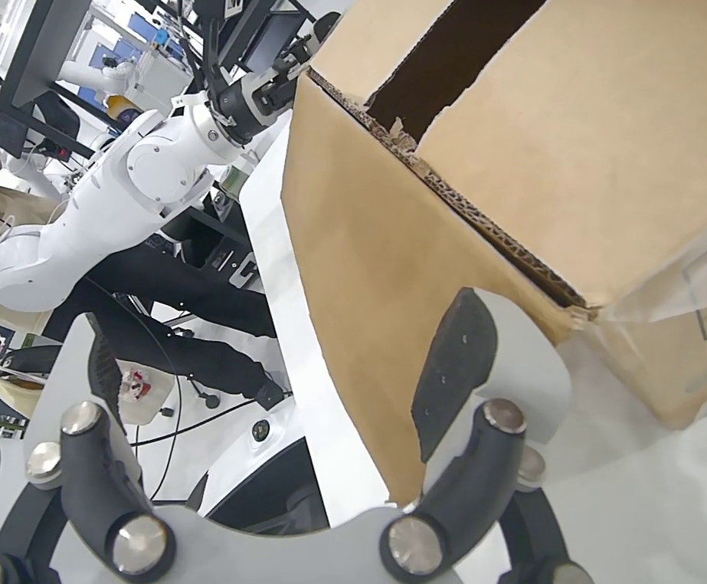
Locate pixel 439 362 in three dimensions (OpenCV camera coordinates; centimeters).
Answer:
(2.2, 2.0, 10.6)

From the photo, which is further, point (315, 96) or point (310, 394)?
point (310, 394)

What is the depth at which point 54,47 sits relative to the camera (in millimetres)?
706

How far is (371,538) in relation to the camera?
2.47 inches

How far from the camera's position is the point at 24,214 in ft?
2.474

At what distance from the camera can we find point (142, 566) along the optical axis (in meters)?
0.052

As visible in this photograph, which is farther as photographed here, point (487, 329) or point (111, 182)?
point (111, 182)

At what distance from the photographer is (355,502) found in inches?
11.92

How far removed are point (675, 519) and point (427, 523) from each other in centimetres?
20.2

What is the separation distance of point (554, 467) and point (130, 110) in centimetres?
103.4

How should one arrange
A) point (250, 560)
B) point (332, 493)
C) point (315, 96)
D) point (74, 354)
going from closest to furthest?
point (250, 560), point (74, 354), point (315, 96), point (332, 493)

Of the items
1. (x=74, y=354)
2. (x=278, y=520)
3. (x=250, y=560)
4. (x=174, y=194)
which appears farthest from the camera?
(x=278, y=520)

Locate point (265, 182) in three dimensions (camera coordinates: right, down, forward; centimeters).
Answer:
(-16.7, -19.3, 67.1)

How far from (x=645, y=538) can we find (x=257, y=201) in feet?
2.051

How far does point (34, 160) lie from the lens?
1.370 m

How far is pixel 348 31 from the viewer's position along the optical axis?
0.261 metres

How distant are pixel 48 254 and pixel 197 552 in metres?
0.547

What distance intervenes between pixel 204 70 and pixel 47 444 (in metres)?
0.390

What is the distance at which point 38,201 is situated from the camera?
79.8 cm

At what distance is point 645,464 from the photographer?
20.5cm

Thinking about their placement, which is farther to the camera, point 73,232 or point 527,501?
point 73,232

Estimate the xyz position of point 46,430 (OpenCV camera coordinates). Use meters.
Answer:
(-0.069, 0.032, 0.074)

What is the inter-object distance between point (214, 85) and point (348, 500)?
15.93 inches
